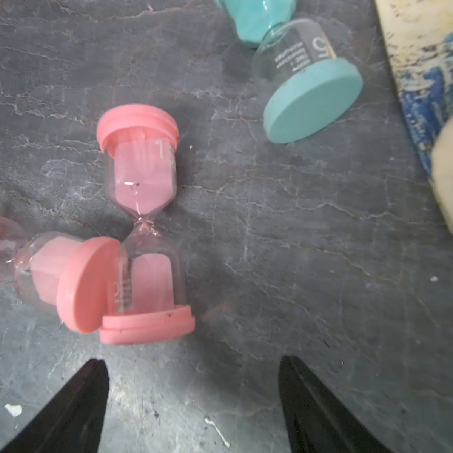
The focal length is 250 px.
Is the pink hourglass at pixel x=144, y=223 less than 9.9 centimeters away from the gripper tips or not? yes
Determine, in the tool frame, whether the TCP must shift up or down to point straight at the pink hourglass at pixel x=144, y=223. up
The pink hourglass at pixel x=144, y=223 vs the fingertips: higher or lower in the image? higher
